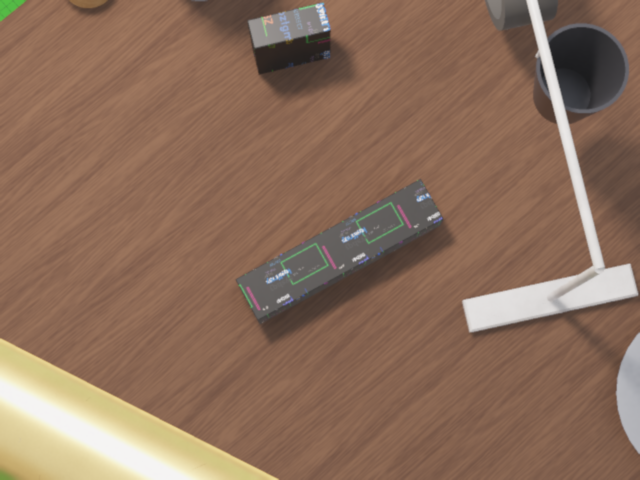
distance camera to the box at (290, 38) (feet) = 3.8
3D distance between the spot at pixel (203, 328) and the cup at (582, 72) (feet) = 1.4
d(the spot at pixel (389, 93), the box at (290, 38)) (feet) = 0.4
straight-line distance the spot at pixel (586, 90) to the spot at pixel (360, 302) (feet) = 0.9
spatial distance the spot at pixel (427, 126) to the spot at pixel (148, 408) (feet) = 1.2
